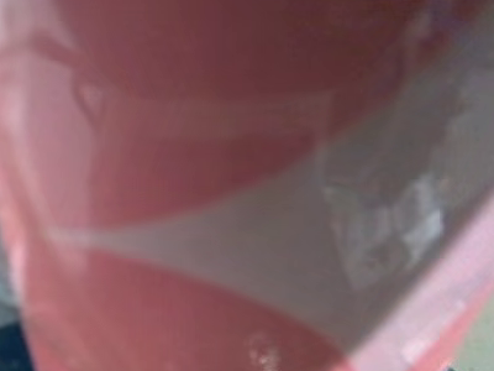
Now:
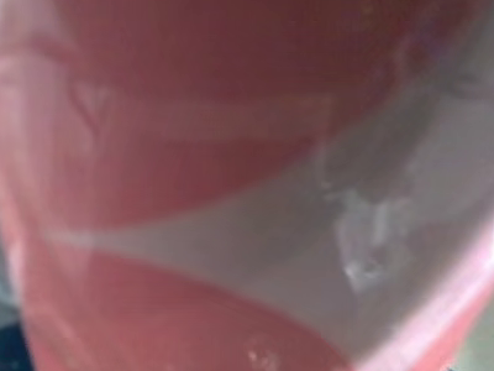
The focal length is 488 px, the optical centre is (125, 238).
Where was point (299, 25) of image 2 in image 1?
moved
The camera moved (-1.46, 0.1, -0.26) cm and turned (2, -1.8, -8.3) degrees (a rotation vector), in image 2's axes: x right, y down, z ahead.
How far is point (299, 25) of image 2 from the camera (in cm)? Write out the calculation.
In image 1: it moved, so can't triangulate
Depth ≈ 4.4 cm
